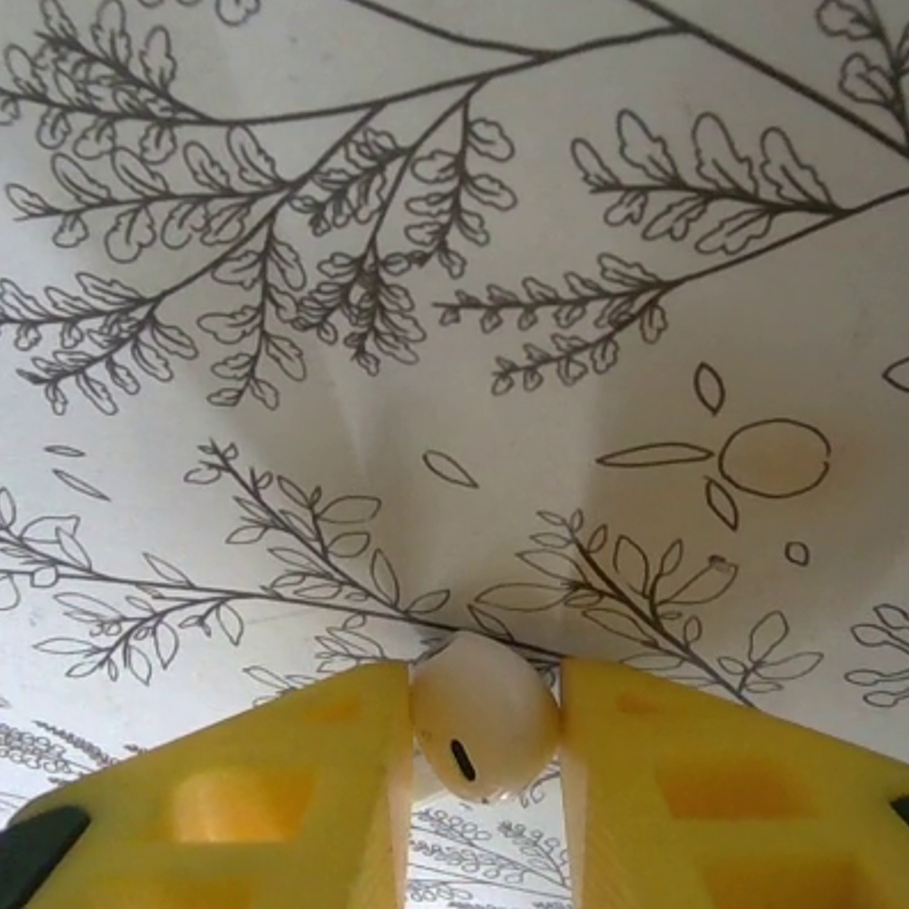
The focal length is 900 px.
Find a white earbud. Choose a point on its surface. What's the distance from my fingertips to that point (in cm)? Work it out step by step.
Where the fingertips would meet: pixel (486, 701), depth ≈ 9.3 cm
White earbud: pixel (485, 717), depth ≈ 8.6 cm
Forward = object depth - fingertip depth = 8.6 - 9.3 = -0.7 cm
Right of the fingertips ≈ 0.0 cm
Down from the fingertips ≈ -0.1 cm
Distance = √(forward² + right² + down²) = √((-0.7)² + 0.0² + (-0.1)²) = 0.7 cm
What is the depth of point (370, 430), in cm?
7.9
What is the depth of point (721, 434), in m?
0.074
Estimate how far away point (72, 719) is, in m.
0.116
